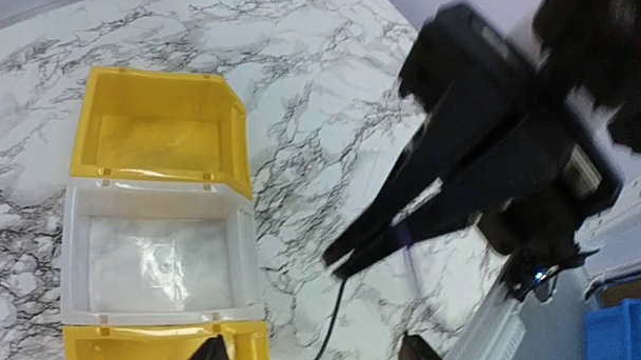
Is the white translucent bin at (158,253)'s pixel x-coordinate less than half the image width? Yes
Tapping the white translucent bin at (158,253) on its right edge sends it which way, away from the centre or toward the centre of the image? Away from the centre
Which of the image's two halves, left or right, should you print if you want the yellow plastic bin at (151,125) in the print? Left
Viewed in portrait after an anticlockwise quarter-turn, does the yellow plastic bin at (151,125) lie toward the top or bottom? Bottom
